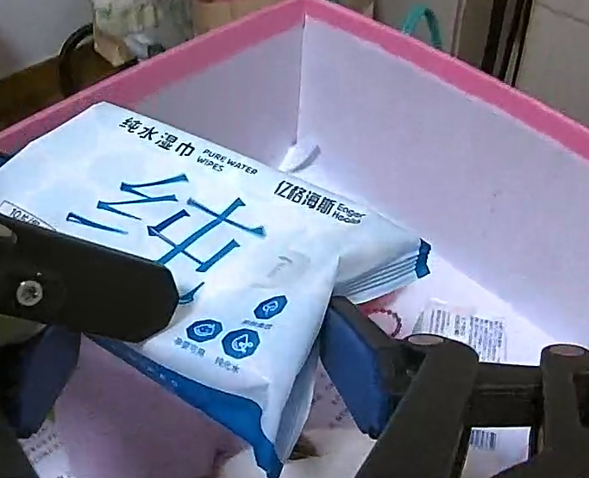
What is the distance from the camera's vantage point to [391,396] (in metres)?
0.108

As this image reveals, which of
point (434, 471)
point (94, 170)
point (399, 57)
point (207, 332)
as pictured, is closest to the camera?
point (434, 471)

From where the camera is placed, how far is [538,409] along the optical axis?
8.8cm

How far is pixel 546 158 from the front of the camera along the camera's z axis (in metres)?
0.254

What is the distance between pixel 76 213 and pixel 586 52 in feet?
3.088

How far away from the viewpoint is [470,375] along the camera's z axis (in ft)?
0.317

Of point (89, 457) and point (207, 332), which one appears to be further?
point (89, 457)

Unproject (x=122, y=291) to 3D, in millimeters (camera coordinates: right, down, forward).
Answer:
(-34, 11, 127)

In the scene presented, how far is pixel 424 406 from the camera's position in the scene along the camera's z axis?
85 mm

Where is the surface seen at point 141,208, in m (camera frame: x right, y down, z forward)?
(-0.040, -0.008, 0.166)

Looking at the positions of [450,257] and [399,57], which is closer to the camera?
[399,57]

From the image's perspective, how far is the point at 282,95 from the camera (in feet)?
1.096

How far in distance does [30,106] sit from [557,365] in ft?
5.288

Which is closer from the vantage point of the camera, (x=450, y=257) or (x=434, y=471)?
(x=434, y=471)

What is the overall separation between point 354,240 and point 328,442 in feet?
0.228

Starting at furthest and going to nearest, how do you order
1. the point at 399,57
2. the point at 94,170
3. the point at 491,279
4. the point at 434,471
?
the point at 491,279 > the point at 399,57 > the point at 94,170 > the point at 434,471

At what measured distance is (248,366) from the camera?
0.437ft

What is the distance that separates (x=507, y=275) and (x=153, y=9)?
0.779 metres

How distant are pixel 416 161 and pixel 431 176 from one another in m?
0.010

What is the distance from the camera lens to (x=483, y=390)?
0.311 ft

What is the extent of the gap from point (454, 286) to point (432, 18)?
2.243 ft

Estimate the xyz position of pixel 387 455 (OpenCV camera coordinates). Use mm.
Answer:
(11, 25, 70)

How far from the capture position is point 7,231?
0.102m
